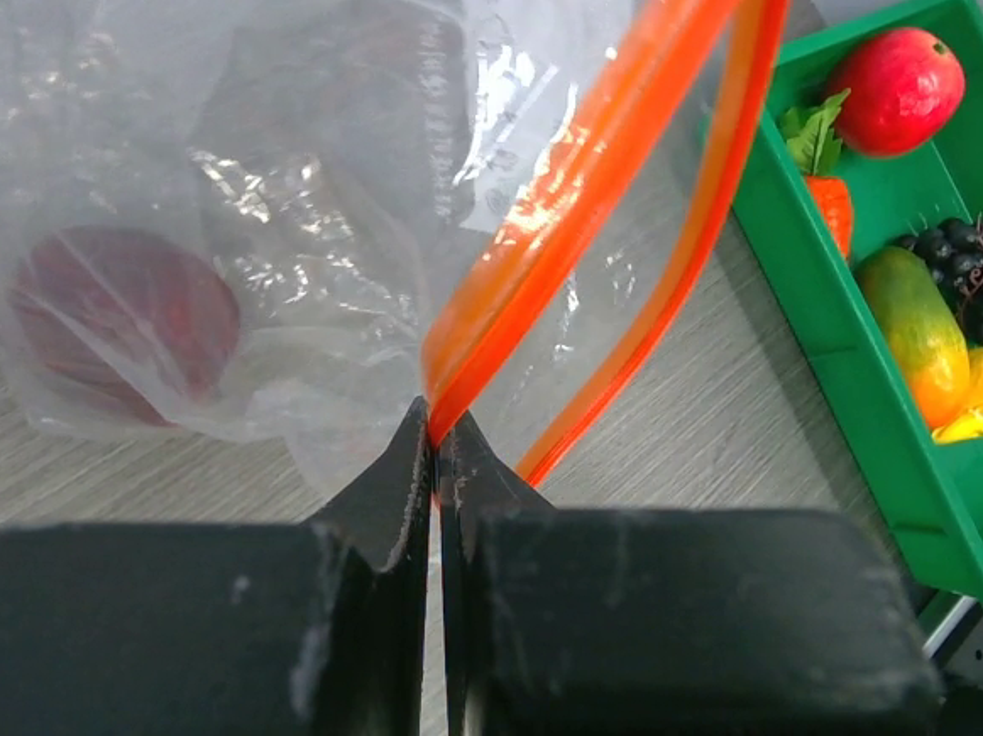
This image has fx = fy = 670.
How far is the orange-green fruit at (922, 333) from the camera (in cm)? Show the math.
Real size ≈ 10.8 cm
Endpoints: (883, 251), (959, 410)
Size in the image = √((959 - 883)² + (410 - 251)²) = 176 px
Distance = focal length · real size / size in the image = 670 · 10.8 / 176 = 41.1 cm
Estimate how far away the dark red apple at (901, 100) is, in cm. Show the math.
Real size ≈ 7.5 cm
Endpoints: (856, 49), (932, 135)
Size in the image = √((932 - 856)² + (135 - 49)²) = 115 px
Distance = focal length · real size / size in the image = 670 · 7.5 / 115 = 43.7 cm
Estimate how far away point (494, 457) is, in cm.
11.0
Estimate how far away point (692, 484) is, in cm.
39.5
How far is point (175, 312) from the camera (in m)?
0.309
